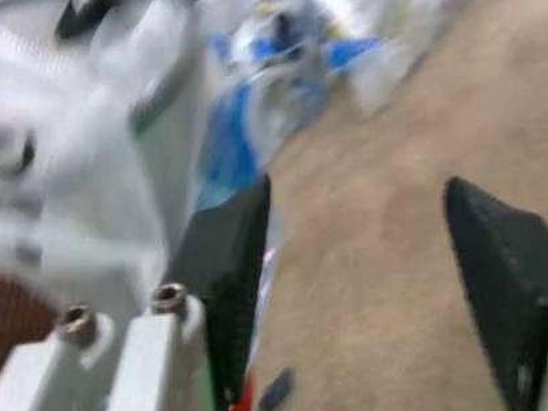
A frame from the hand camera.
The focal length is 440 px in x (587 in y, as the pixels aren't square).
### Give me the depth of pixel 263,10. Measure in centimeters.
110.8

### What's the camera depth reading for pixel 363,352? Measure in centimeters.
55.7

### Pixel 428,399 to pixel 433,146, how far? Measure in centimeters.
32.7

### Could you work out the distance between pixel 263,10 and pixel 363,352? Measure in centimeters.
76.6

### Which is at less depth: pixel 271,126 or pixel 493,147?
pixel 493,147

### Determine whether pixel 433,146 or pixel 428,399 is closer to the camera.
pixel 428,399

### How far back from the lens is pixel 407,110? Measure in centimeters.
77.8

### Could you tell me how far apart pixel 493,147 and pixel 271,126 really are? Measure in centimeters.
52.2

